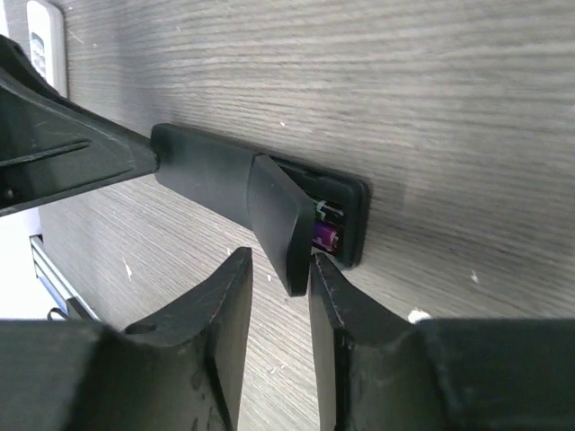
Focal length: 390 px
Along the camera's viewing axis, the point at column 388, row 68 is 5.2 in out.
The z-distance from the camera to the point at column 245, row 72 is 7.2 in.
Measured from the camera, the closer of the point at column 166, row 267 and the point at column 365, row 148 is the point at column 365, row 148.
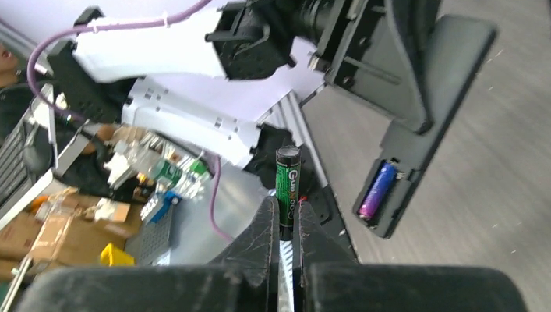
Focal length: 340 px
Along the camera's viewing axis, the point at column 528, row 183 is 14.6 in out.
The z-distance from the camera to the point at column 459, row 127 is 18.6 in.
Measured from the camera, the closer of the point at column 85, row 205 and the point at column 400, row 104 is the point at column 400, row 104.
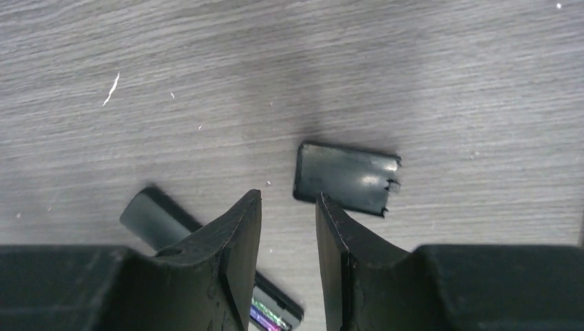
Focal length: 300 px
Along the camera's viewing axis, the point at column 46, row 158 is 8.5 in out.
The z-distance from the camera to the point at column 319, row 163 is 6.9 in.
